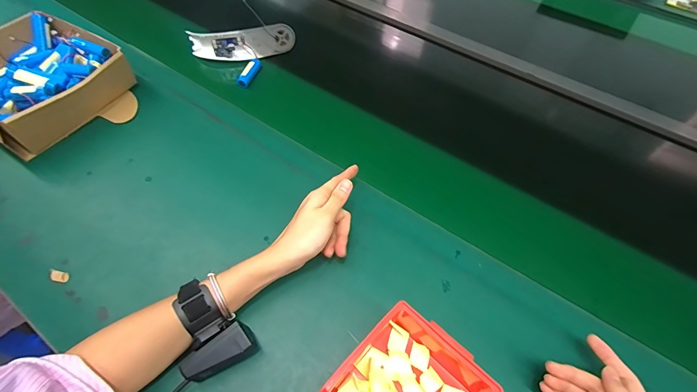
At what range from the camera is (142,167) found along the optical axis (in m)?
0.518

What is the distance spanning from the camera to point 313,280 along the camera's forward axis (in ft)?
1.391

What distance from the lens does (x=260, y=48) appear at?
666 millimetres

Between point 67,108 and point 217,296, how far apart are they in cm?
42.1

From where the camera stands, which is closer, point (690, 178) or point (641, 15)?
point (641, 15)

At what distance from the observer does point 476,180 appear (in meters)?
0.807

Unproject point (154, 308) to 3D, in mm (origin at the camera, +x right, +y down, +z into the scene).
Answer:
(-197, 114, 348)

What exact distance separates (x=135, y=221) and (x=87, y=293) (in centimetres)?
10.1

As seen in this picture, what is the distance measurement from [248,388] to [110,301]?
0.653 feet

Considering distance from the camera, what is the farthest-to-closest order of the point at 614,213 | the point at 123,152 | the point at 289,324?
the point at 614,213, the point at 123,152, the point at 289,324

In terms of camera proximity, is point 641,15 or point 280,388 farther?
point 641,15

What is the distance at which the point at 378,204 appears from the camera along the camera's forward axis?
1.603 feet

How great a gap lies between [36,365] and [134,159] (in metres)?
0.318

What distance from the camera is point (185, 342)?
351mm

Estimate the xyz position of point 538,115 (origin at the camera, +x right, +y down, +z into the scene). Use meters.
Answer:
(1.425, -0.603, 2.568)

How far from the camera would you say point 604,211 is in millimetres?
2099

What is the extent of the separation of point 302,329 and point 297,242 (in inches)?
4.05

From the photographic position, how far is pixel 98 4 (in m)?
1.292

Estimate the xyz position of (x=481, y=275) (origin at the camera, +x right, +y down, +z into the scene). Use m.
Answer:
(0.169, 0.102, 0.437)

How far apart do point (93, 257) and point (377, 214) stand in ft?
1.218

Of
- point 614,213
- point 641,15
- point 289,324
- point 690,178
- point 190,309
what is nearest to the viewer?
point 190,309

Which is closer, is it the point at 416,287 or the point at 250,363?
the point at 250,363

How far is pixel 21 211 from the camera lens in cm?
47.8
